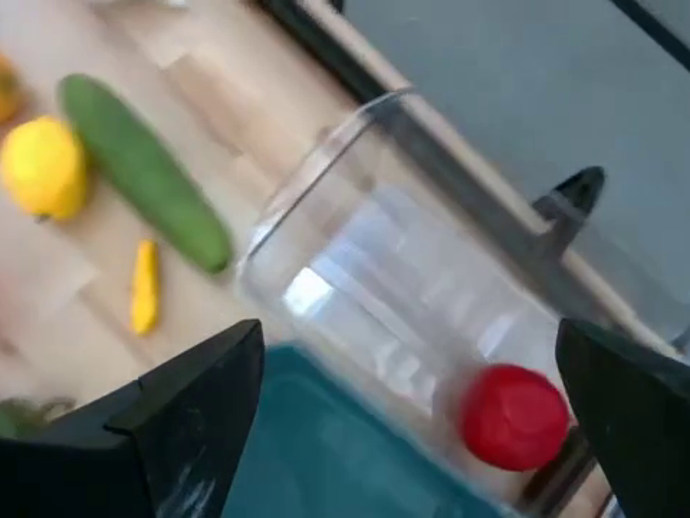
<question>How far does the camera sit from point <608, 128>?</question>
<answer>Approx. 135 cm</answer>
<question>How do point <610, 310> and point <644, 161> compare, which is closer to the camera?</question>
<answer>Point <610, 310></answer>
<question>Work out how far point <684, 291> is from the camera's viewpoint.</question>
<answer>Approx. 126 cm</answer>
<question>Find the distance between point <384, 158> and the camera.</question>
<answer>Approx. 37 cm</answer>
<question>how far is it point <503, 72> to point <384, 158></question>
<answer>Approx. 118 cm</answer>
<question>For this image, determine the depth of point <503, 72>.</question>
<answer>Approx. 136 cm</answer>
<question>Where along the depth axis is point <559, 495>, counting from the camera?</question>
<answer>Approx. 31 cm</answer>
